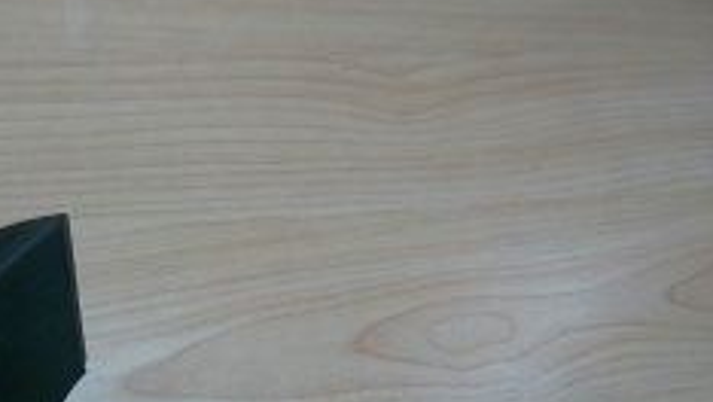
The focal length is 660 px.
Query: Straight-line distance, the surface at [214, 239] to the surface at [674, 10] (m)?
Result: 0.283 m or so.
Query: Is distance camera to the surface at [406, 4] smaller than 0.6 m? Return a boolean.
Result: True
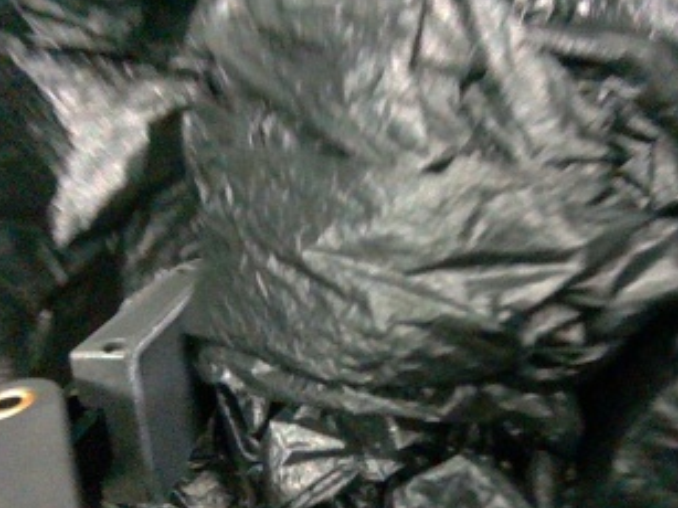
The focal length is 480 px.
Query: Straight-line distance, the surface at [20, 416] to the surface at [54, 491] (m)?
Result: 0.015 m or so.
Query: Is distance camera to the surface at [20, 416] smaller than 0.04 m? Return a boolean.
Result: False
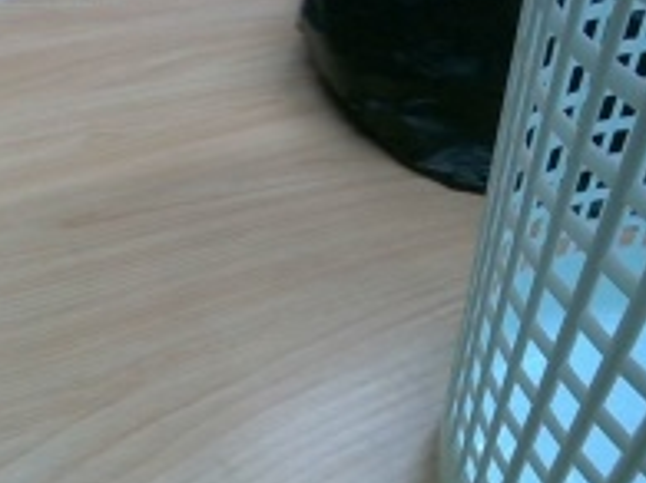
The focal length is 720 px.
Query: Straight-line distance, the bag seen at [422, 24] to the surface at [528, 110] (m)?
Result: 0.213 m or so.
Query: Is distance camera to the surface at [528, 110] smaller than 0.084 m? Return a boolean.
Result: False
